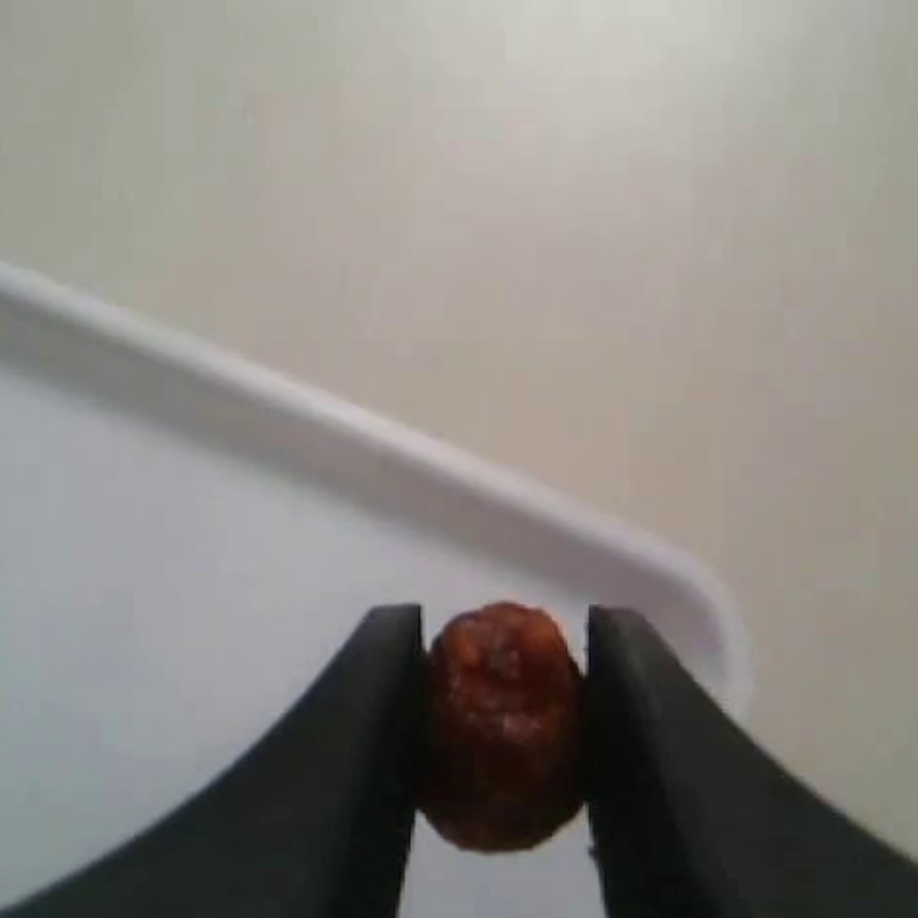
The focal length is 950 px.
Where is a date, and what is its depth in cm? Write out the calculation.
Location: (502, 727)
Edge pixels: (427, 725), (582, 729)
Span in the image = sqrt((582 - 427)**2 + (729 - 725)**2) = 155 px
Physical span ~ 1.8 cm
Distance from the camera = focal length * physical span / span in the image = 950 * 1.8 / 155 = 11.0 cm
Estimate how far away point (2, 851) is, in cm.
20.1
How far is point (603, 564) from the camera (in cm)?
27.4
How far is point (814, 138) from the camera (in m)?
0.353
